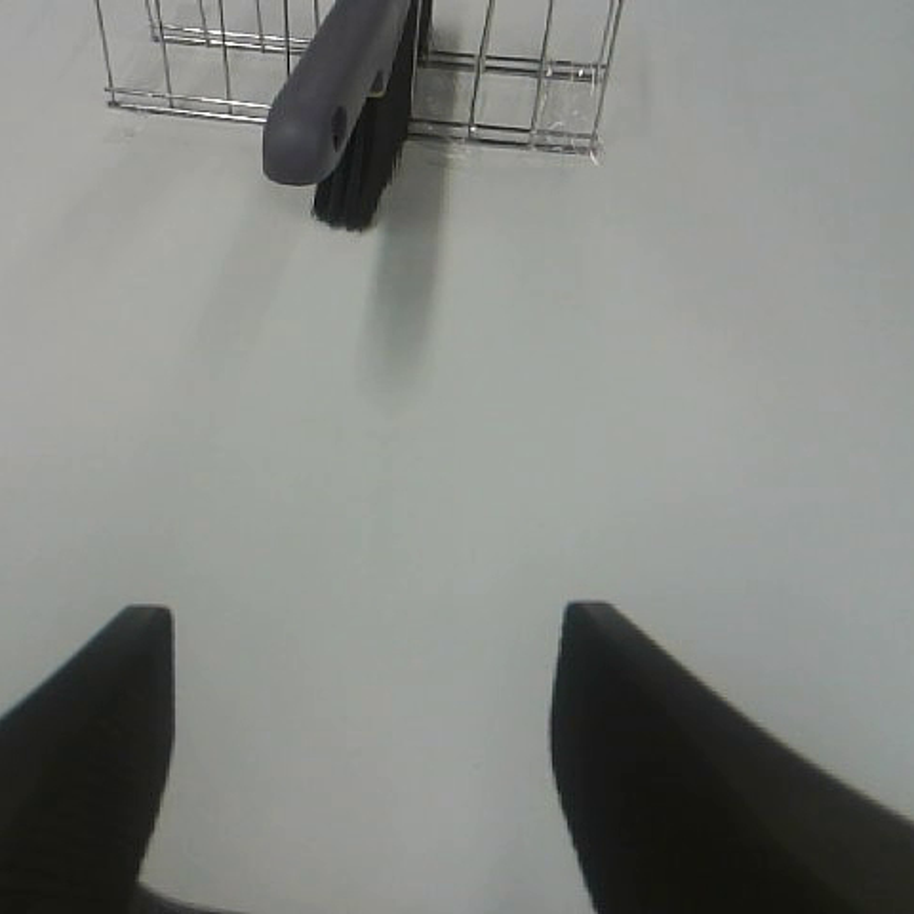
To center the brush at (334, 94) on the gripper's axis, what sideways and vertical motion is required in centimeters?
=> About 0.5 centimetres to the left and 6.0 centimetres up.
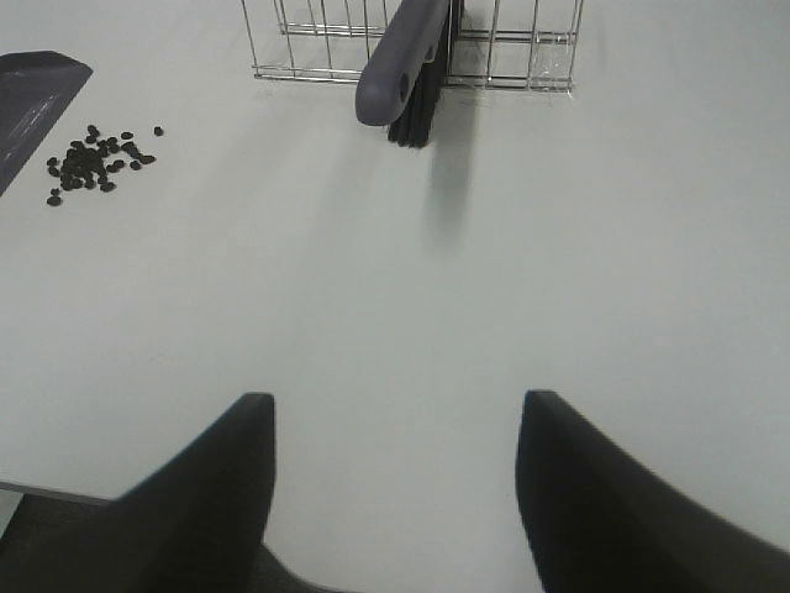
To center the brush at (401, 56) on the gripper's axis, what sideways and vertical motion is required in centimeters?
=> About 1.0 centimetres to the right and 6.2 centimetres up.
